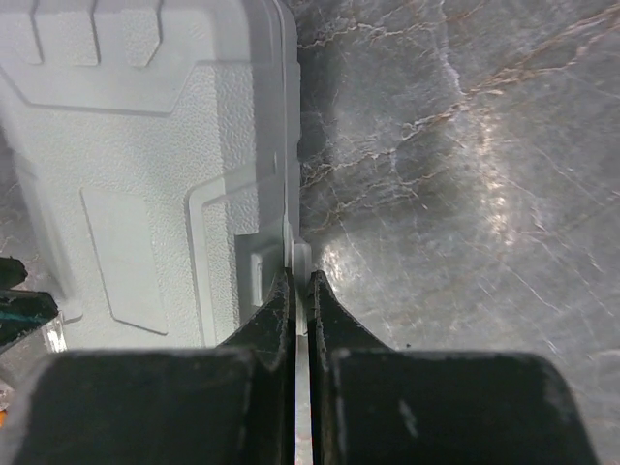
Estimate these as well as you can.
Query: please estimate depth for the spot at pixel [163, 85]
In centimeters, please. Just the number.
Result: 11.7
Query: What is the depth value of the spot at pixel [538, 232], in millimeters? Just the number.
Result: 154
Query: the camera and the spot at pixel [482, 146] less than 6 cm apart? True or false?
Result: False.
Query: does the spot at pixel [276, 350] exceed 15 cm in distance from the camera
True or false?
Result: False.
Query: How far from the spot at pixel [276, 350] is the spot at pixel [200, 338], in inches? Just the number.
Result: 3.6
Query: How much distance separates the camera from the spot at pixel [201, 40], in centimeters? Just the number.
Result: 10.8
